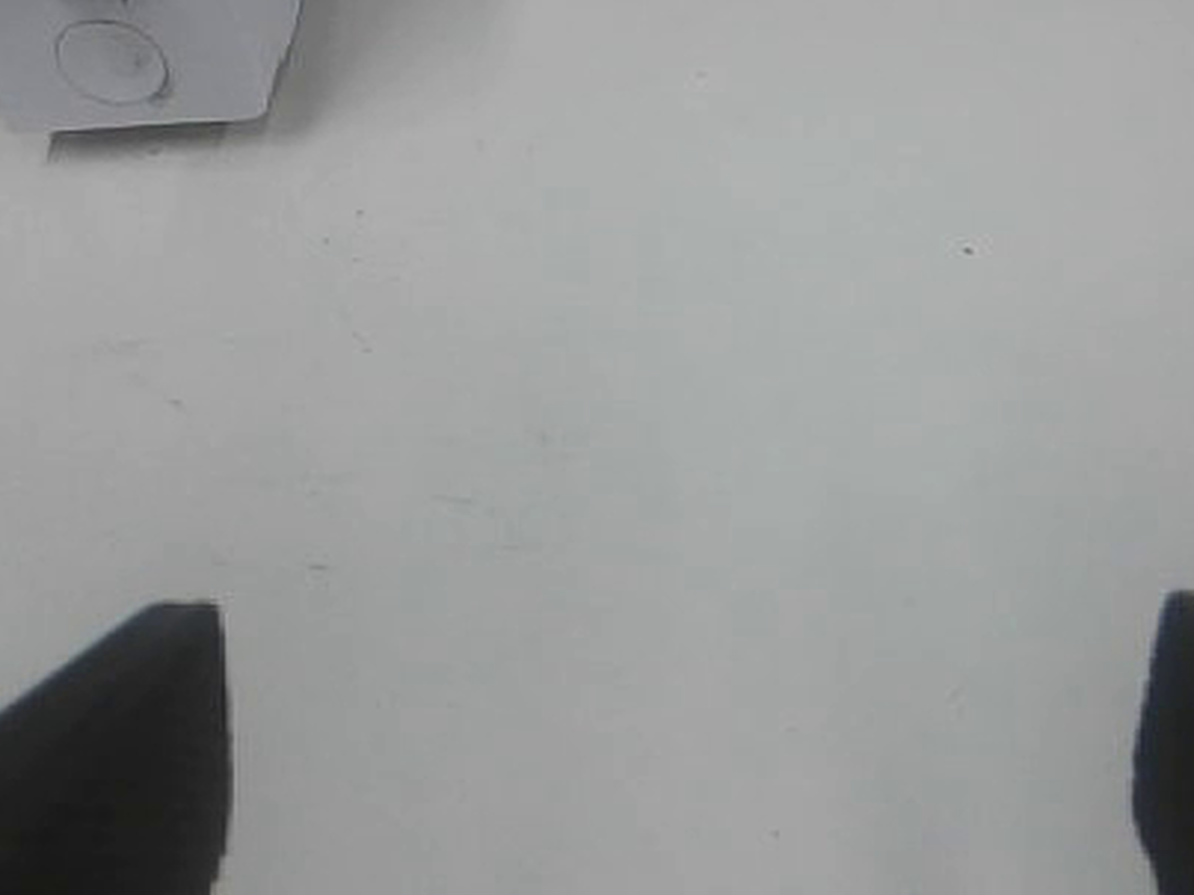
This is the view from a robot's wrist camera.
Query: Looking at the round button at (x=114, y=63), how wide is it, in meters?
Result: 0.035 meters
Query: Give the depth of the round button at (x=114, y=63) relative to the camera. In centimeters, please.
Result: 50.6 centimeters
